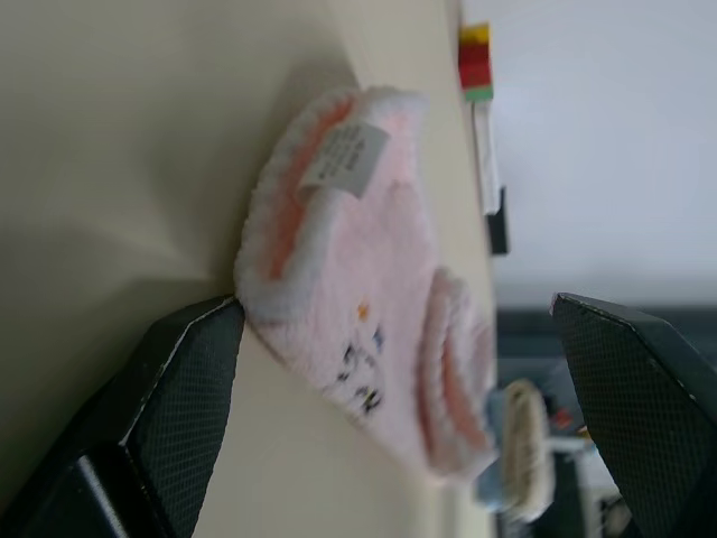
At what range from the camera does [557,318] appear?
0.331 feet

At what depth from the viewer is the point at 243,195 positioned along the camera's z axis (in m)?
0.101

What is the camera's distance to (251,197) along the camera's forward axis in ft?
0.337

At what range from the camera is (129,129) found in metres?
0.076

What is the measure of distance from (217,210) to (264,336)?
0.029m

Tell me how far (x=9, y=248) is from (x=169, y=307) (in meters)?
0.028

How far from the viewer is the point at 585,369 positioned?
8.7 centimetres

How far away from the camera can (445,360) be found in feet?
0.786

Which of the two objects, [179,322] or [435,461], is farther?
[435,461]

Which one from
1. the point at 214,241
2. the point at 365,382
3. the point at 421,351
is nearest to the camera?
the point at 214,241

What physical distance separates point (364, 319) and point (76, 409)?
8.8cm

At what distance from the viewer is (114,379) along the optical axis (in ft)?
0.215

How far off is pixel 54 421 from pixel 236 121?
0.069 meters

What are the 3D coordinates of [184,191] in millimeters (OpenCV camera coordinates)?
(-35, -16, 87)

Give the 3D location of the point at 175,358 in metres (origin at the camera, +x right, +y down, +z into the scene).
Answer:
(-0.027, 0.013, 0.065)

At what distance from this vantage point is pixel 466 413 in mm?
237

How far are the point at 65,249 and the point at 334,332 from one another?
65 mm

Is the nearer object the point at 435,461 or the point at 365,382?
the point at 365,382

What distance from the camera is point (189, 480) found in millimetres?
68

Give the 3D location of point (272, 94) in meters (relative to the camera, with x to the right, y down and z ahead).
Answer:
(-0.022, -0.046, 0.112)

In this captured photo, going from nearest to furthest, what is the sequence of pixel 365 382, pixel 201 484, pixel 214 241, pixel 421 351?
pixel 201 484
pixel 214 241
pixel 365 382
pixel 421 351

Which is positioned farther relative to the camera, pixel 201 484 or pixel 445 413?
pixel 445 413

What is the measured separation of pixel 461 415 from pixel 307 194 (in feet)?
0.577
